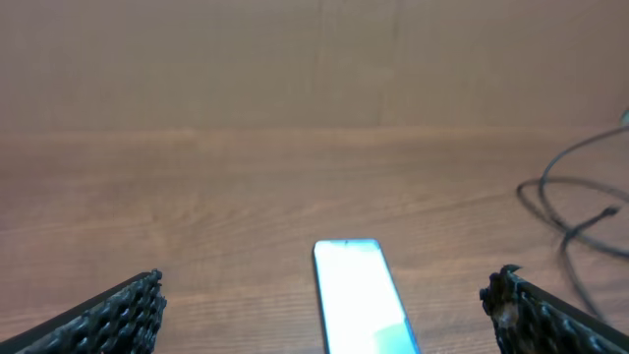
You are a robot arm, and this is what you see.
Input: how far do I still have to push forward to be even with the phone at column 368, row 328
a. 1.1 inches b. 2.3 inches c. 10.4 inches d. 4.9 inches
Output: d
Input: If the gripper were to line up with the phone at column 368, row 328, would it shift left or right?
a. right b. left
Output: a
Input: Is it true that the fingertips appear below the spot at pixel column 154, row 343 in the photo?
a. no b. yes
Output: a
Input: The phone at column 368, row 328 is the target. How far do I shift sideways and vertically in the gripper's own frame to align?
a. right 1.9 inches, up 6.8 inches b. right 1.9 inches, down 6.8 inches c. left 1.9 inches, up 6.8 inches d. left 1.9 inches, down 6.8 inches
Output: b
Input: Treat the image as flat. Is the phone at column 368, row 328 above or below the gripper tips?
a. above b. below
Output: b
